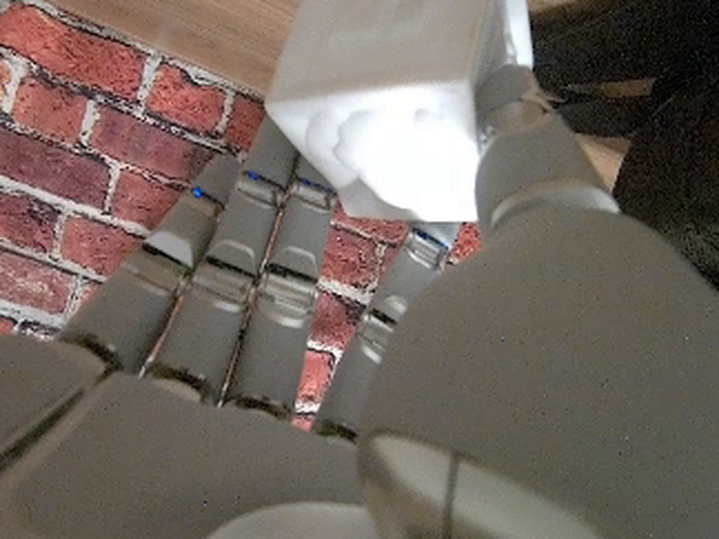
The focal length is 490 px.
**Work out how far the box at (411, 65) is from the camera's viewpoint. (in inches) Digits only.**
4.1

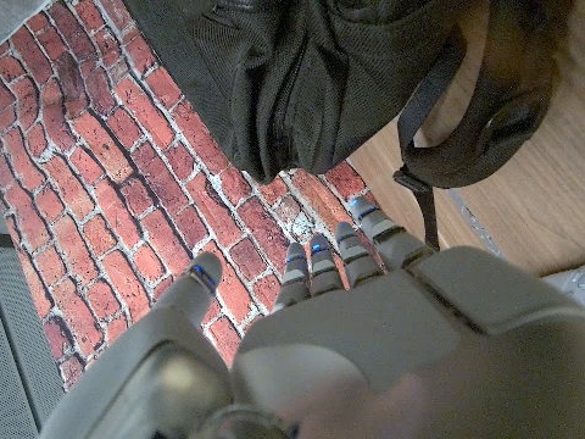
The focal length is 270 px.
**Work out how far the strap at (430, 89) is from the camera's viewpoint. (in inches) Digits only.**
9.0

